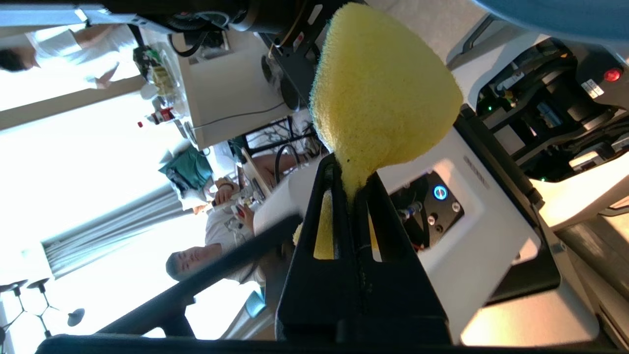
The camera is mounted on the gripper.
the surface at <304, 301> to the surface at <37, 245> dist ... 4.92 metres
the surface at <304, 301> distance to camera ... 0.08 metres
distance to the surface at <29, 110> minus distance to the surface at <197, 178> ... -1.22 metres
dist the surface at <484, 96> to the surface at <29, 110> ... 3.74 metres
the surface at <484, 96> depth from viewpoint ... 0.94 metres
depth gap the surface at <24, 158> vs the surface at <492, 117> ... 2.09 metres
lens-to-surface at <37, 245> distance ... 3.67 metres
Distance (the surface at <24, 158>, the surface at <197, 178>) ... 1.69 metres
